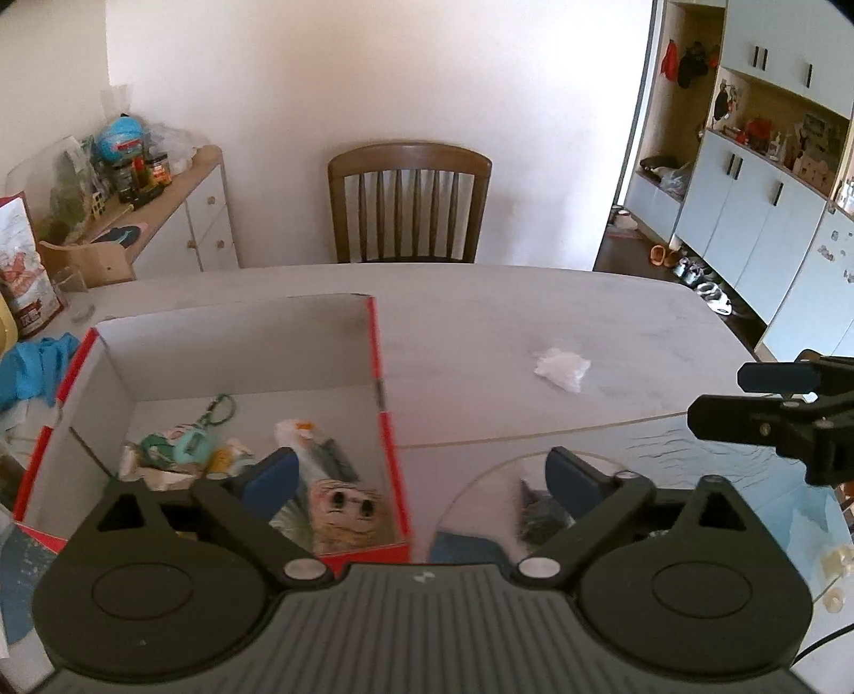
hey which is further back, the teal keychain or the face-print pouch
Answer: The teal keychain.
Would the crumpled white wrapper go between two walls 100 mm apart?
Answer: Yes.
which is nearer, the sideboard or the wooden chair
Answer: The sideboard.
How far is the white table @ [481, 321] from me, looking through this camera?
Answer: 483 mm.
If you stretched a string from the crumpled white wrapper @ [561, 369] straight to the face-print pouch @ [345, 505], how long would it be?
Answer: 277 mm.
